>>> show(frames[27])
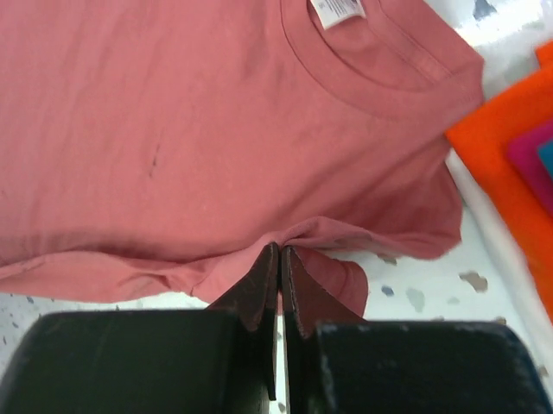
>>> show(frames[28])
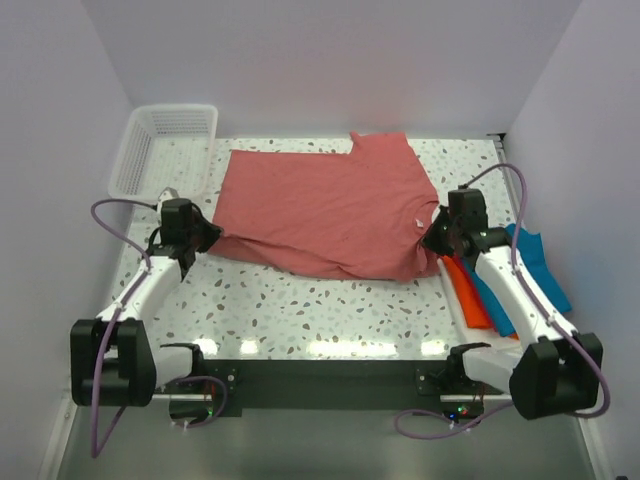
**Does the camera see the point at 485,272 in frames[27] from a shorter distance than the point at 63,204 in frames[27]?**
yes

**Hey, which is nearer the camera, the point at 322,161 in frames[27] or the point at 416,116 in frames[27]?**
Out of the point at 322,161 in frames[27] and the point at 416,116 in frames[27], closest to the camera is the point at 416,116 in frames[27].

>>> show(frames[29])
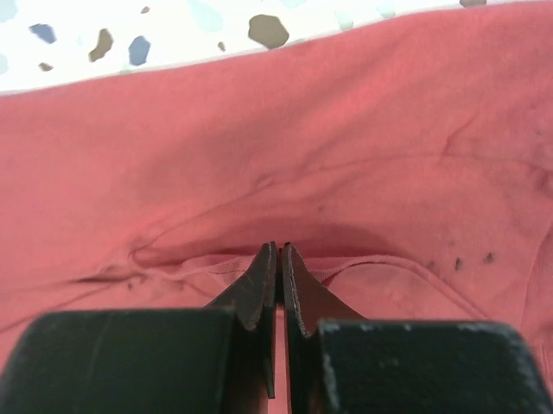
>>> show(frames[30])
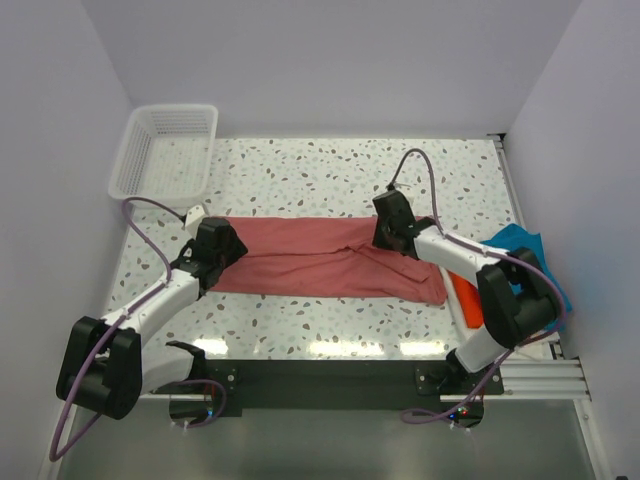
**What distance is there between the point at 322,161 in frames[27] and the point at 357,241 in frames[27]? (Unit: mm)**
The direct distance between the point at 322,161 in frames[27] and the point at 357,241 in frames[27] works out to 83 millimetres.

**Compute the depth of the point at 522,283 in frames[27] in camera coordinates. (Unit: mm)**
Looking through the camera, the point at 522,283 in frames[27] is about 202 millimetres away.

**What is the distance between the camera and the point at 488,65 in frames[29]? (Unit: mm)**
From the lens, the point at 488,65 in frames[29] is about 141 millimetres away.

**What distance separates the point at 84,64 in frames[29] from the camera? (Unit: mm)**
The point at 84,64 in frames[29] appears at a camera distance of 187 millimetres.

